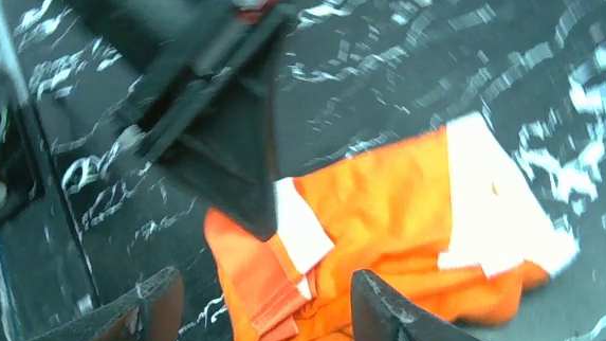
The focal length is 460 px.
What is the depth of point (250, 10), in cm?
18.9
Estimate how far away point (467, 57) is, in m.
0.293
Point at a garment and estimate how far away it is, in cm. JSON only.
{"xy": [420, 211], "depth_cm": 22.5}
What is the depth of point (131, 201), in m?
0.338
